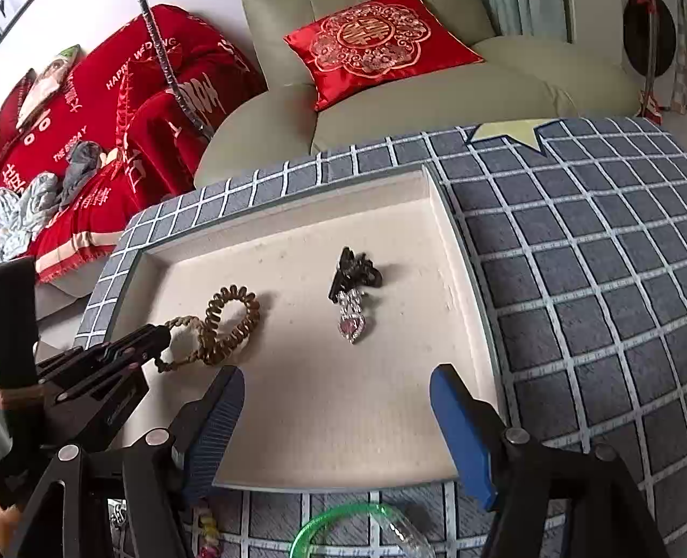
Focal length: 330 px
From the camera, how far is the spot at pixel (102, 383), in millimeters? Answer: 145
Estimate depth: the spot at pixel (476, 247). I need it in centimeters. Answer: 22.0
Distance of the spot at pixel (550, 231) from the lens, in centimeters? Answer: 20.7
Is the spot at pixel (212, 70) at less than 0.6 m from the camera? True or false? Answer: false
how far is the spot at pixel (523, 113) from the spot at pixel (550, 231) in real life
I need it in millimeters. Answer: 398
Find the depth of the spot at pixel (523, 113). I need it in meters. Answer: 0.465
